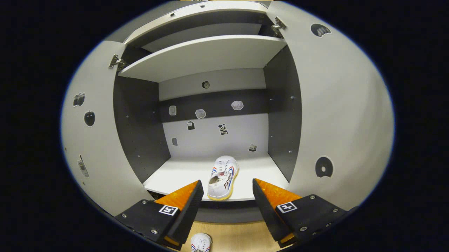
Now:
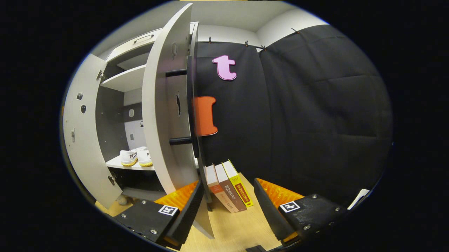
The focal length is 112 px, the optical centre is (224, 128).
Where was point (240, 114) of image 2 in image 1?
hidden
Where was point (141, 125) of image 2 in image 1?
[189, 127]
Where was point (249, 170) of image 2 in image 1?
hidden
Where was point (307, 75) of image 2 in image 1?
out of view
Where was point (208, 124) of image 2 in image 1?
hidden
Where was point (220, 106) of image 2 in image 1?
hidden
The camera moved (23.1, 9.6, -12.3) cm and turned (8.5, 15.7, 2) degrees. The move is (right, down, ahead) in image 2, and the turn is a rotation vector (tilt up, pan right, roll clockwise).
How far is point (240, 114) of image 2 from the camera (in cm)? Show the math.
In image 1: hidden, so can't triangulate
Estimated depth ≈ 77.2 cm
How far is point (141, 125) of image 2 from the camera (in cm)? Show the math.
In image 1: (189, 127)
Lens distortion: too large to triangulate
Estimated depth ≈ 56.1 cm
